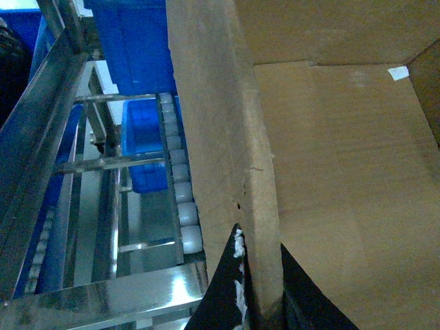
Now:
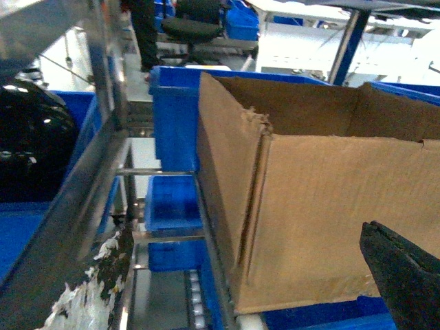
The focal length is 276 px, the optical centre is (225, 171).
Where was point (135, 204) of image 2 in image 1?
[116, 131]
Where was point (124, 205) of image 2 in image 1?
[104, 133]
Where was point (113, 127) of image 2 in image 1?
[70, 50]
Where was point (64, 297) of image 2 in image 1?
on the gripper
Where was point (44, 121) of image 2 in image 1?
out of view
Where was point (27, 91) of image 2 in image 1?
out of view
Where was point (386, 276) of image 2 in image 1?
on the gripper
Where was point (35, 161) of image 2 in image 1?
out of view
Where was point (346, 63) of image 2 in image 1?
out of view
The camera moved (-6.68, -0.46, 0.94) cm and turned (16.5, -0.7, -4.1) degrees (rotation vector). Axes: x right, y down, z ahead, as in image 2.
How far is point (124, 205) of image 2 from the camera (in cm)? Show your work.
In image 1: (104, 133)
Lens distortion: small
Without the rotation = (104, 133) rotated by (-16.5, 0.7, 4.1) degrees = (108, 205)
Parallax in x = 108 - 124 = -16 px
Pixels from centre = 108 - 225 = -117 px
Depth = (focal length * move right - pixels from centre * move ahead) / parallax = (276 * (-6.68) - (-117) * 0.94) / (-16) = (-1843.68 - (-109.98)) / (-16) = -1733.7 / (-16) = 108.4 cm
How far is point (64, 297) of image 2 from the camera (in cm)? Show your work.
In image 1: it moves with the camera, so can't triangulate
Depth: about 6.4 cm
